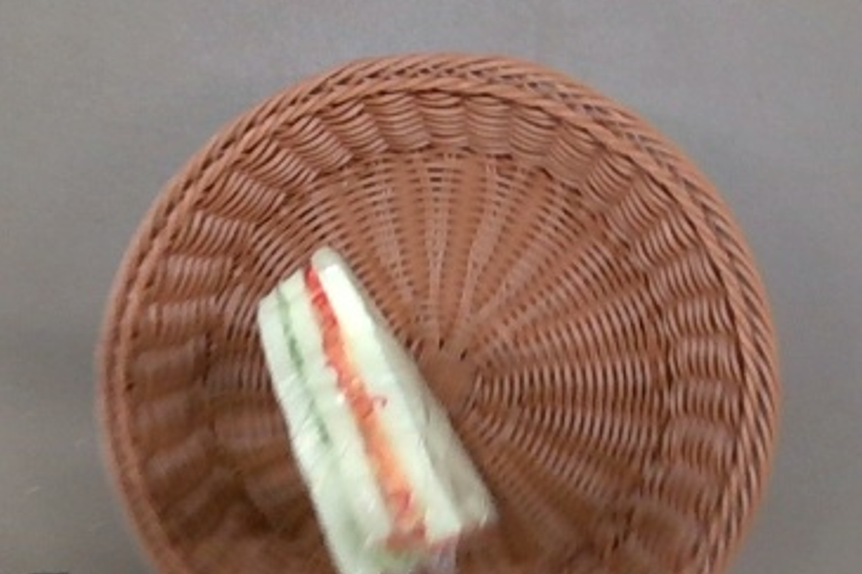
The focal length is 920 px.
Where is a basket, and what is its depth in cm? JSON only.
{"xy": [650, 312], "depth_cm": 43.1}
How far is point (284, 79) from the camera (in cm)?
43.6
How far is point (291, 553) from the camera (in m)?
0.447
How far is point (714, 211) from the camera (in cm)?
38.1
